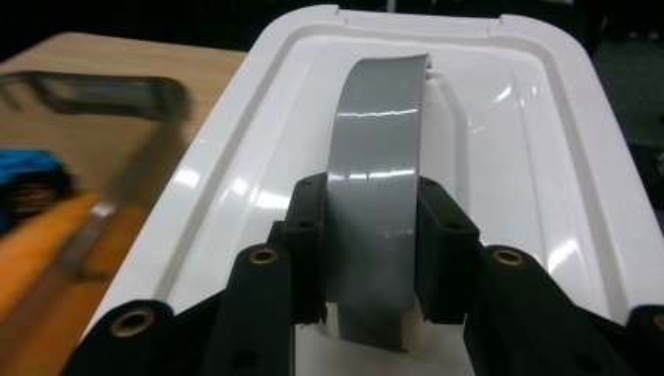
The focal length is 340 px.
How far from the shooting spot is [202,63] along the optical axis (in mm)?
493

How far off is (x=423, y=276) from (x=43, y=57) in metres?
0.701

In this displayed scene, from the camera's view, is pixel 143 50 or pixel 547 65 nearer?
pixel 547 65

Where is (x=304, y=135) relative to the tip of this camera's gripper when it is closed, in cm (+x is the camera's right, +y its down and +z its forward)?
(-2.4, -3.5, 7.5)

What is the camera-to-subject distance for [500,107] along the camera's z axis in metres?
0.193

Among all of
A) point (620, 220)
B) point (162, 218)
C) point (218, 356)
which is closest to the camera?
point (218, 356)

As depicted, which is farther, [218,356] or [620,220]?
[620,220]

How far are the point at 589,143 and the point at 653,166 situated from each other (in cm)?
132.4

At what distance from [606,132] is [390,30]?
141 millimetres

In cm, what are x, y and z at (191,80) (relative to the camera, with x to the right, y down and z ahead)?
(-19.0, -14.6, 46.2)

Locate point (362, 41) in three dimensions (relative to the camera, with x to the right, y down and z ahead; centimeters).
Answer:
(2.2, -10.1, 23.5)

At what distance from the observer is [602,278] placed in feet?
0.365

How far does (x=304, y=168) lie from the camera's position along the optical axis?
174mm

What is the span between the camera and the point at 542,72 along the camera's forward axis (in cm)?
20.8

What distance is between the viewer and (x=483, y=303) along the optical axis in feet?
0.227

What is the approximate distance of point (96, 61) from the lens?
1.695ft

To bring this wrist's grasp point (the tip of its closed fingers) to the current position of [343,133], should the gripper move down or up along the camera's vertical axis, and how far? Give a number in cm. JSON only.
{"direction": "up", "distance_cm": 2.3}

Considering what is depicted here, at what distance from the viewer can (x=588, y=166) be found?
150 mm

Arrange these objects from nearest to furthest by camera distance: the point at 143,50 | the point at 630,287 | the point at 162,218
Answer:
the point at 630,287 < the point at 162,218 < the point at 143,50

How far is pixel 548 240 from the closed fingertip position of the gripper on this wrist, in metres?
0.080

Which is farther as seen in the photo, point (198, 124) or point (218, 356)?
point (198, 124)

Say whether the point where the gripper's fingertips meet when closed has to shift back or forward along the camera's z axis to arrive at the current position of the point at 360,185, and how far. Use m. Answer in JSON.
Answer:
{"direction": "back", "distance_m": 0.018}

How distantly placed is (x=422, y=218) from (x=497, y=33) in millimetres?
195

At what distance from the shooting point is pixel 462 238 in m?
0.073

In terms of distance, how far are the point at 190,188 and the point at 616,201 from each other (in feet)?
0.590

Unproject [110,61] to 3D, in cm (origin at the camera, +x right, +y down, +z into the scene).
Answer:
(-33.6, -19.1, 51.4)
